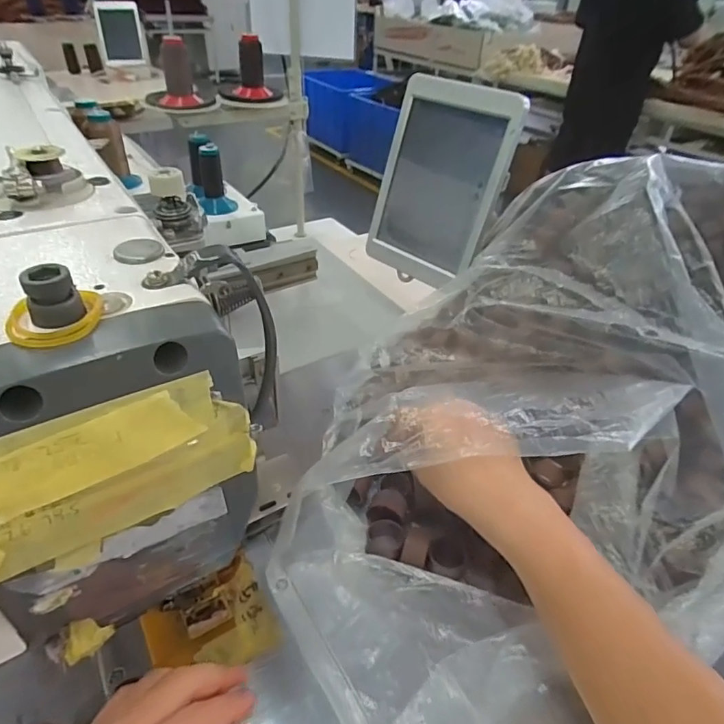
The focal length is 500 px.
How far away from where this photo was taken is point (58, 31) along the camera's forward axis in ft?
7.236

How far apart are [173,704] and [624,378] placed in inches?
15.55

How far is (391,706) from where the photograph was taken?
1.017 ft

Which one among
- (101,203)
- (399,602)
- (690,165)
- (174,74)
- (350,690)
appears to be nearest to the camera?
(101,203)

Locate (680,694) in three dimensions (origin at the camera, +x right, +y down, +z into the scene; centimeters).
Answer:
(17.1, 17.9, 27.1)

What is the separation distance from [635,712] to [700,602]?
0.317 ft

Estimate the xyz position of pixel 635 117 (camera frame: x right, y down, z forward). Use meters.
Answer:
(1.315, -1.177, 2.403)

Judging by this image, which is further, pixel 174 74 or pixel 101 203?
pixel 174 74

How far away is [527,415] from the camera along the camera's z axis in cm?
34.3

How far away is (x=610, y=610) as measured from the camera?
289 mm

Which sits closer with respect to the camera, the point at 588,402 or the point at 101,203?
the point at 101,203

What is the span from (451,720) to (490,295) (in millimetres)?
335

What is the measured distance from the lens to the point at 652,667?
0.914 ft

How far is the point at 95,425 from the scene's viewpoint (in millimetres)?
176

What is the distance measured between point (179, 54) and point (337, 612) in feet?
2.730

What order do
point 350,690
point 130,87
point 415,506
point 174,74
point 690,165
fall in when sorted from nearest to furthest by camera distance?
point 350,690
point 415,506
point 690,165
point 174,74
point 130,87

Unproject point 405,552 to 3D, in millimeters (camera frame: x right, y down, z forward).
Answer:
(33, 143, 376)

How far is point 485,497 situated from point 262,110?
0.885 metres

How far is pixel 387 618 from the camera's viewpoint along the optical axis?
0.354 metres

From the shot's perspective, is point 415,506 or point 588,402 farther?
point 415,506

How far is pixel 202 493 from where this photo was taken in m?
0.218

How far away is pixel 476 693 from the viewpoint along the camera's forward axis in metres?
0.310

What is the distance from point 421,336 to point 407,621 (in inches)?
11.57
